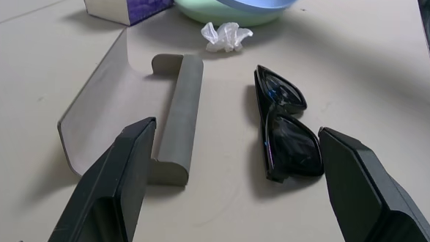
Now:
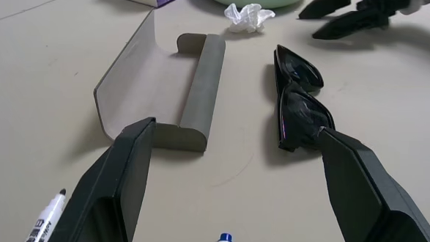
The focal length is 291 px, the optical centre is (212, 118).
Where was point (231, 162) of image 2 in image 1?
[216, 196]
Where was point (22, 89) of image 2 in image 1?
out of view
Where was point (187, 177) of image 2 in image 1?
[167, 216]
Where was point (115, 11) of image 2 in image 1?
[84, 30]
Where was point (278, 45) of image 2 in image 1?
[259, 66]
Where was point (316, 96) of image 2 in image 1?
[300, 119]
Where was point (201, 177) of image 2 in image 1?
[184, 215]
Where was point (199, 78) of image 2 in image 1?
[177, 104]
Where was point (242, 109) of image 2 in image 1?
[225, 135]
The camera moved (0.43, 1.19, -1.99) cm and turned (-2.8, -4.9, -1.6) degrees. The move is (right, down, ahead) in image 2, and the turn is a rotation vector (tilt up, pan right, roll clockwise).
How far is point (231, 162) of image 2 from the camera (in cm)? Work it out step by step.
Match in image 1: (216, 196)
Lens distortion: small
With the camera's turn undone = (216, 196) rotated by (2.8, 4.9, 1.6) degrees = (239, 182)
Parallax in y = 182 - 162 = 20 px
Pixels from centre = 182 - 118 = 64 px
Depth = (focal length * move down - pixels from centre * move ahead) / parallax = (291 * 1.19 - 64 * (-1.99)) / 20 = (346.29 - (-127.36)) / 20 = 473.65 / 20 = 23.7 cm
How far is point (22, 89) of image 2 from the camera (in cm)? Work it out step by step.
Match in image 1: out of view, so can't triangulate
Estimated depth ≈ 30.1 cm
